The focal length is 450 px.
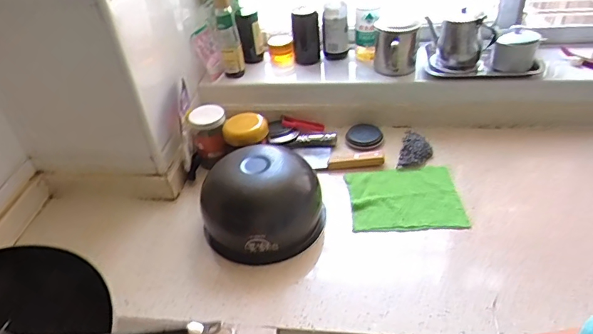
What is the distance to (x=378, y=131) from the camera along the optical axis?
1021mm

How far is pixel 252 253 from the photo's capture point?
75.1 centimetres

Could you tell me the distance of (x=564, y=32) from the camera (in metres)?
1.071

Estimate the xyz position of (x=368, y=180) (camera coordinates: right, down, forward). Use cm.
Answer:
(14.4, 2.8, 89.9)

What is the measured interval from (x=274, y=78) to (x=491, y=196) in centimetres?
59.8

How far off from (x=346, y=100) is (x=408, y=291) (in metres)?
0.471

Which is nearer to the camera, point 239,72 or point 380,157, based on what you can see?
point 380,157

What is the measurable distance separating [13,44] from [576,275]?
3.297 ft

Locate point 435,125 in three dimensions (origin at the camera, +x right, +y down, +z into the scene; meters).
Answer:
(0.315, -0.093, 1.025)

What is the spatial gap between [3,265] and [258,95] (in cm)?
62.8

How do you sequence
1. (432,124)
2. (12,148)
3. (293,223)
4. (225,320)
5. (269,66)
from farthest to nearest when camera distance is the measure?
(269,66)
(432,124)
(12,148)
(293,223)
(225,320)

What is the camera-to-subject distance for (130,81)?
79.2 cm

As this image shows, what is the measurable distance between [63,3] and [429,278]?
733mm

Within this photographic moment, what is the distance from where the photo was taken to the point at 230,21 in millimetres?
1014

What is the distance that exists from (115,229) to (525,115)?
89.6cm

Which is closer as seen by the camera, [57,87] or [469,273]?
[469,273]

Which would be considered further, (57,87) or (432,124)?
(432,124)

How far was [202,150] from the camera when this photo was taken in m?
0.955

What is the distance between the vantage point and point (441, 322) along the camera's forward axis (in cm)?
65.9

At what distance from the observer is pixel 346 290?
71.1 centimetres

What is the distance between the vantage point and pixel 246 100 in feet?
3.520

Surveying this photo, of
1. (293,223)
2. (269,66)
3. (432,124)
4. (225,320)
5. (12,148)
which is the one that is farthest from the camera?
(269,66)

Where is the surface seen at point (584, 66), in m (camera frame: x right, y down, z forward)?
(0.630, -0.219, 0.988)
